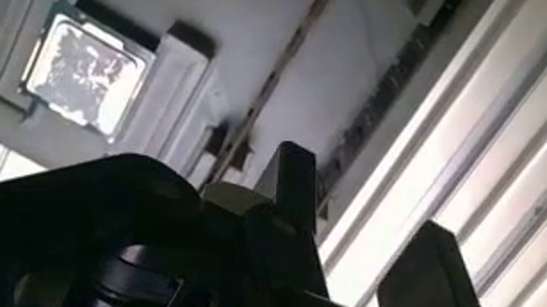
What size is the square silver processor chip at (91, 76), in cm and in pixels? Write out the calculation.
Physical size ~ 3.6 cm
Opposite edges: (37, 47), (135, 99)
Size in the image = sqrt((135 - 37)**2 + (99 - 47)**2) = 111 px
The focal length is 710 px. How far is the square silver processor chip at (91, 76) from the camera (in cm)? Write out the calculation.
Distance from the camera = focal length * physical size / size in the image = 710 * 3.6 / 111 = 23.0 cm
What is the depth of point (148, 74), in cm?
24.1
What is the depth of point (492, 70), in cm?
25.9
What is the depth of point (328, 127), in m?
0.260
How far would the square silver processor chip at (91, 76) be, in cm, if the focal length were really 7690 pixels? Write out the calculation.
Distance from the camera = focal length * physical size / size in the image = 7690 * 3.6 / 111 = 249.4 cm
